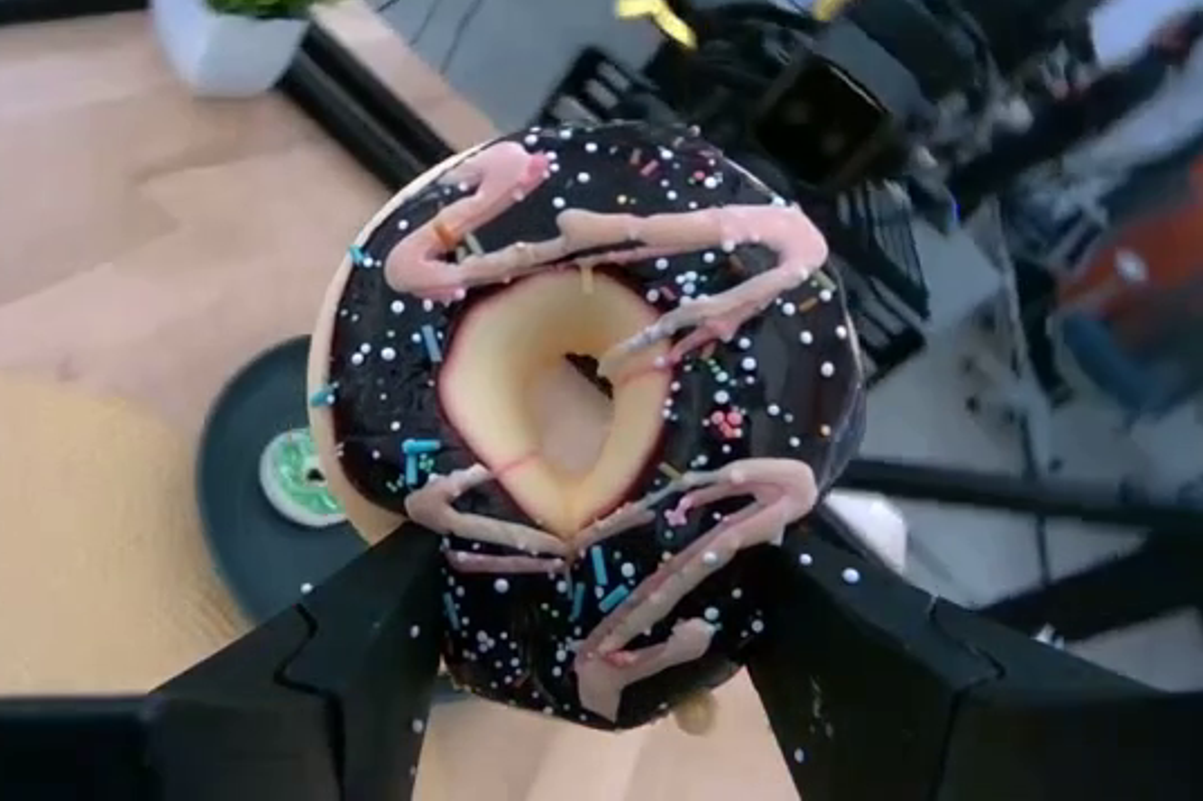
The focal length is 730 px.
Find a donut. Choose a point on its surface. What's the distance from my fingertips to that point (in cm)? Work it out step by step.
Where the fingertips would meet: pixel (580, 531), depth ≈ 11.0 cm
Donut: pixel (589, 250), depth ≈ 9.3 cm
Forward = object depth − fingertip depth = 9.3 − 11.0 = -1.7 cm
Right of the fingertips ≈ 0.0 cm
Down from the fingertips ≈ -3.9 cm
Distance = √(forward² + right² + down²) = √((-1.7)² + 0.0² + (-3.9)²) = 4.3 cm
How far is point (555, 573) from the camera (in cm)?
8.8
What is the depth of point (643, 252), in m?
0.092
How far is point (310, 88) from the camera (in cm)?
50.5
